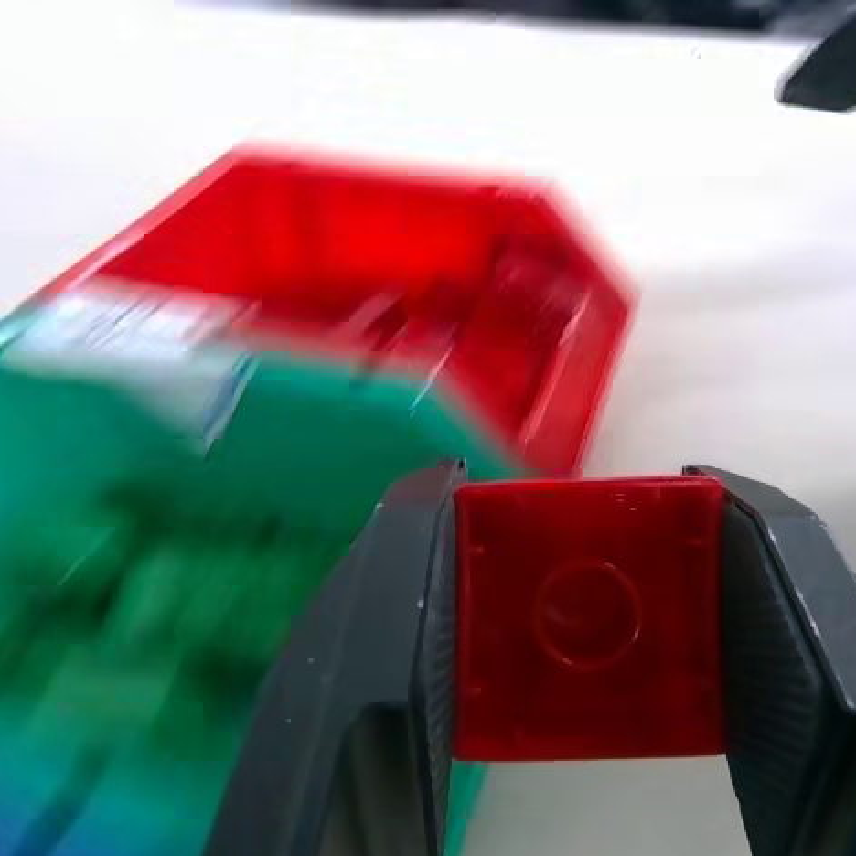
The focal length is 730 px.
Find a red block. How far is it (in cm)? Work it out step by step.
Pixel: (588, 613)
Edge pixels: (589, 480), (589, 758)
Size in pixels = 758 − 480 = 278 px
True size ≈ 3.2 cm
Distance from the camera = focal length × true size ÷ size in pixels = 730 × 3.2 ÷ 278 = 8.4 cm
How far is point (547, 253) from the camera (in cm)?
28.3
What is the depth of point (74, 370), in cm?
20.7
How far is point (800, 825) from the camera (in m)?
0.06
